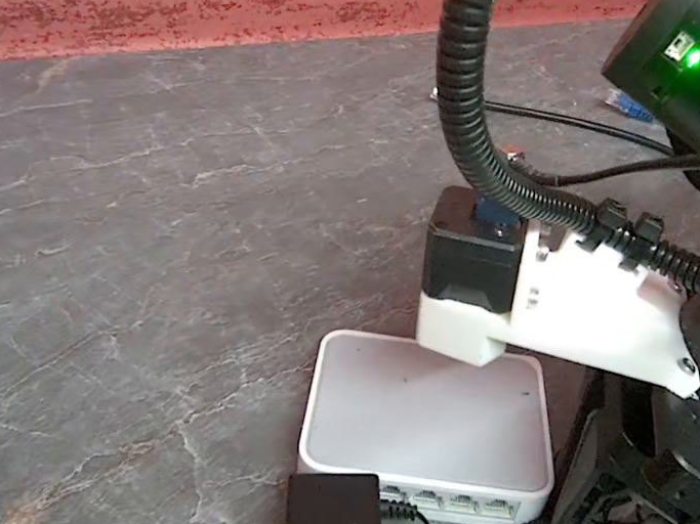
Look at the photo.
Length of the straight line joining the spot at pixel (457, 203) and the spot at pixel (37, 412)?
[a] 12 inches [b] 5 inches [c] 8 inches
[c] 8 inches

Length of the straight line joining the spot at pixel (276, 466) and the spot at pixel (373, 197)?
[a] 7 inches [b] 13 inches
[a] 7 inches

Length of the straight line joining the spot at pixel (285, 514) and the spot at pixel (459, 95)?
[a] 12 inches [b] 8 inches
[b] 8 inches

